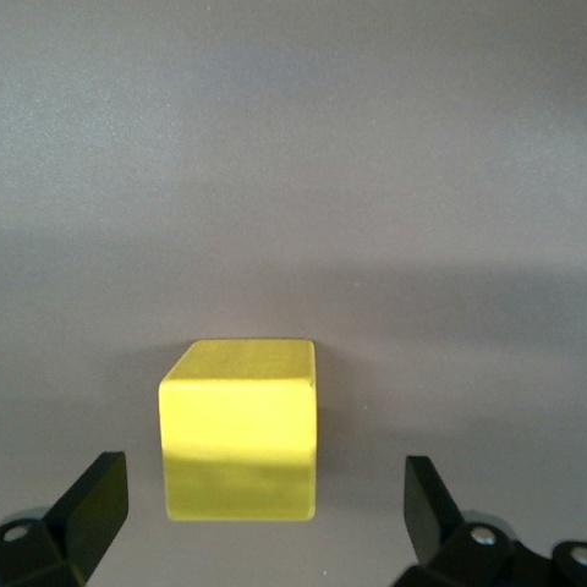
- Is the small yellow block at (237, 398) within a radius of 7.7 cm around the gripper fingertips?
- yes
